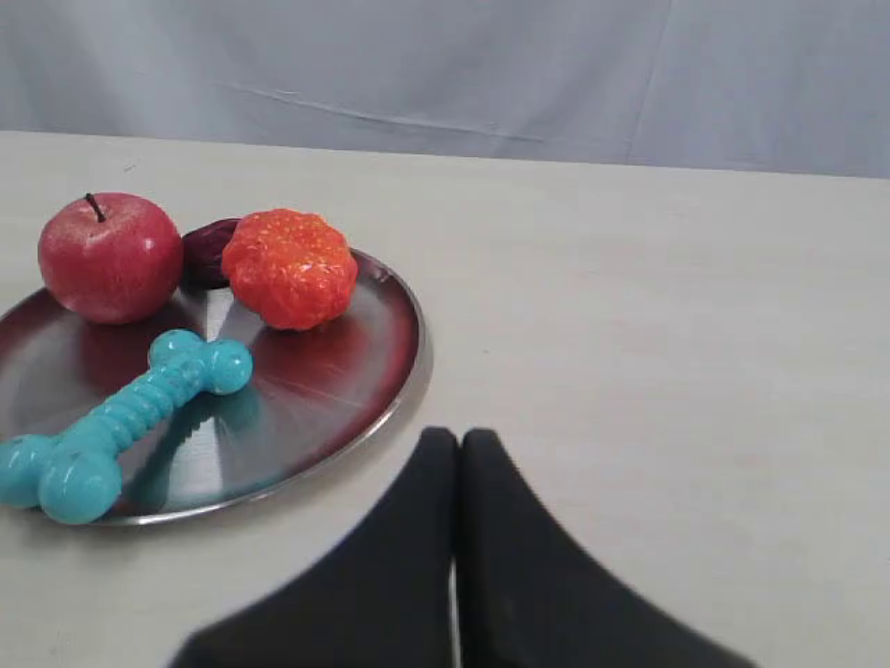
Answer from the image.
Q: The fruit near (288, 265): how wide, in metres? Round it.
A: It's about 0.08 m across.
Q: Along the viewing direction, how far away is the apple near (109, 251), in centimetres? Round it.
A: That's 41 cm.
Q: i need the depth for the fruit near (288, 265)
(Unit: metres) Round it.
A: 0.41 m from the camera.
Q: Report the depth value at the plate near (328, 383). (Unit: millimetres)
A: It's about 395 mm away.
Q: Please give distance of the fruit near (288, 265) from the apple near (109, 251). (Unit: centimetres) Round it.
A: I'd say 11 cm.
